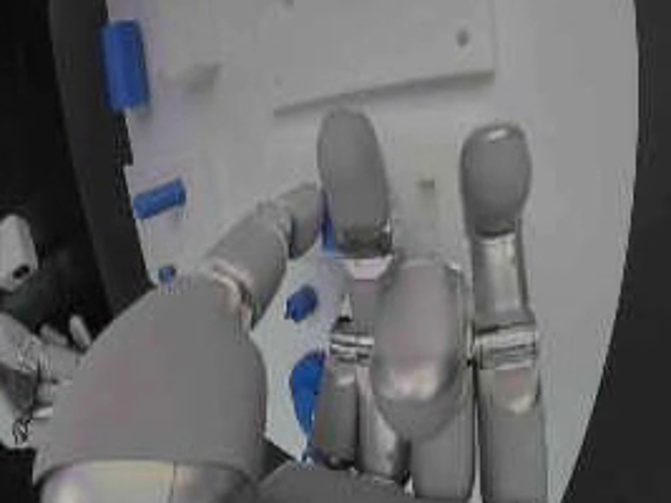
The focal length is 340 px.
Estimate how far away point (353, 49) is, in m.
0.129
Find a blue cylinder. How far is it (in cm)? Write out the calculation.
Pixel: (124, 61)
Edges: (119, 24), (130, 109)
Span in the image = √((130 − 119)² + (109 − 24)²) = 86 px
Real span ≈ 5.6 cm
Distance = focal length × real span ÷ span in the image = 340 × 5.6 ÷ 86 = 22.1 cm
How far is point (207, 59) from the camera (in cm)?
18.1
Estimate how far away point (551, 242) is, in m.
0.106
